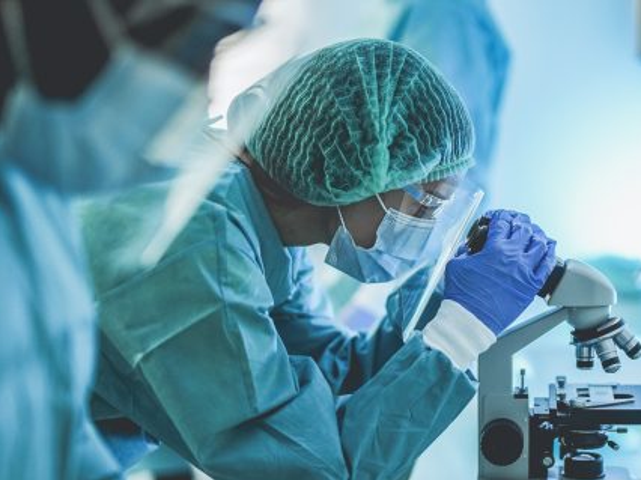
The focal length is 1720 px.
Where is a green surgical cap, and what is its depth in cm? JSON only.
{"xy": [360, 124], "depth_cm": 187.5}
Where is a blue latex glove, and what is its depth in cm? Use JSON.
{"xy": [501, 270], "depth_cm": 193.7}
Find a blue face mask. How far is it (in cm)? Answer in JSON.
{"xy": [385, 250], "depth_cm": 198.6}
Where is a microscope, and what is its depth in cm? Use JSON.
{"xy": [560, 428], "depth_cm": 193.3}
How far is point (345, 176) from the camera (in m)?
1.896
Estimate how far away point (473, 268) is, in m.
1.955
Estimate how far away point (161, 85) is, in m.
1.326
